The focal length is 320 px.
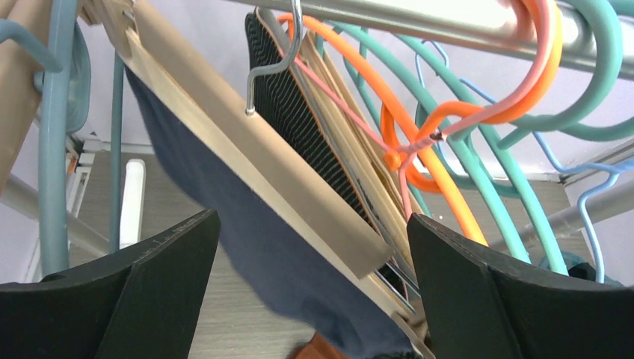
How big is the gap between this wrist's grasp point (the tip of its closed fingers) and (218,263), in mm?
471

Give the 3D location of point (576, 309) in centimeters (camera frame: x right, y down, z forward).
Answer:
(4.3, 2.1, 5.3)

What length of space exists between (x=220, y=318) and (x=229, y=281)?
0.060 metres

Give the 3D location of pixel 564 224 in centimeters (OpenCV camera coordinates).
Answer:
(22.7, 3.9, 29.2)

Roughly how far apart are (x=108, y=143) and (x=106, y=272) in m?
0.662

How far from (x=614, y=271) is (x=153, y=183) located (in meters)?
1.058

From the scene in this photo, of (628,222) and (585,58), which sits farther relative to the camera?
(628,222)

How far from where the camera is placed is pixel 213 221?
143mm

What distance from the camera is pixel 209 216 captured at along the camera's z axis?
0.453 feet

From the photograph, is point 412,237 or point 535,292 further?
point 412,237

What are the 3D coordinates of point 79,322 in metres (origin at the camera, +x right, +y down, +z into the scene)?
(-0.046, 0.027, 0.062)

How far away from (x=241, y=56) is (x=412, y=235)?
41.8 centimetres

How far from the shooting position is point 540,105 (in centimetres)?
60.7

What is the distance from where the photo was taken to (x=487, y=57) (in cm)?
49.0

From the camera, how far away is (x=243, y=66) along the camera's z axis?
486 mm

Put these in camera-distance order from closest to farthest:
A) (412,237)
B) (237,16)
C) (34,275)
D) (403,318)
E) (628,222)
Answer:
(412,237) < (403,318) < (237,16) < (34,275) < (628,222)

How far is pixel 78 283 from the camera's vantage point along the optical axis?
0.066 metres

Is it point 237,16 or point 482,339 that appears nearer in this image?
point 482,339

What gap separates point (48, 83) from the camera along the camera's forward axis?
5.79 inches

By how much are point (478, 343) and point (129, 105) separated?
1.999 feet

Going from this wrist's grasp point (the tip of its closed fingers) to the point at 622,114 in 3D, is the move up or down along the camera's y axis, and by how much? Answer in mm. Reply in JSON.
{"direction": "up", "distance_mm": 154}

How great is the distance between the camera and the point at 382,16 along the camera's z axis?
105 millimetres

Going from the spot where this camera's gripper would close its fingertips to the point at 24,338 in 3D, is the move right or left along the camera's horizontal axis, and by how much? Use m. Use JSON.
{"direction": "left", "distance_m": 0.047}

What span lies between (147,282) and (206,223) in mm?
47

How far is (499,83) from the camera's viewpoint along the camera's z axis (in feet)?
1.771

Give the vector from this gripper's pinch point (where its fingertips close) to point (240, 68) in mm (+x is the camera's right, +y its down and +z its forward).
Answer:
(-113, -190, 340)

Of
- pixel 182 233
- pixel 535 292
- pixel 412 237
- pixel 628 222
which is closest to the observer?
pixel 535 292
